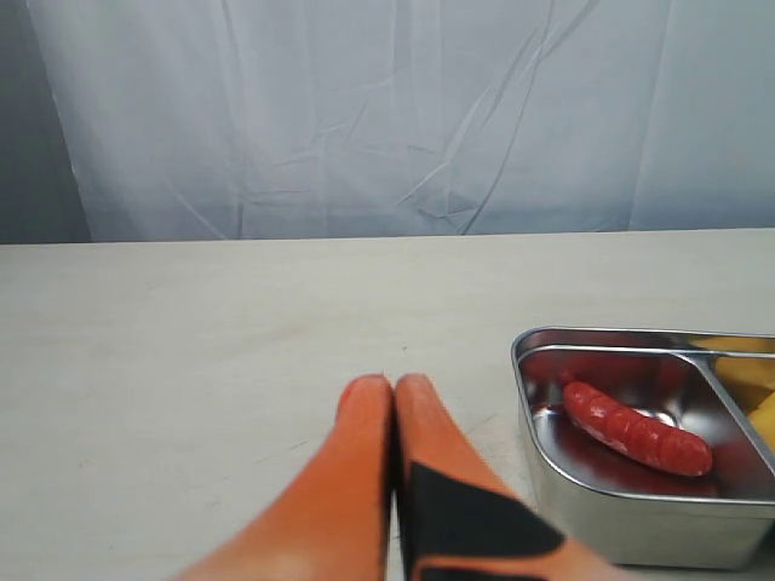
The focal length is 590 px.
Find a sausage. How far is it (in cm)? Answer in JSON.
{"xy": [669, 448], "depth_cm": 37.2}
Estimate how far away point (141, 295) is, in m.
0.577
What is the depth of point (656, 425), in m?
0.384
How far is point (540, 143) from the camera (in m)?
0.749
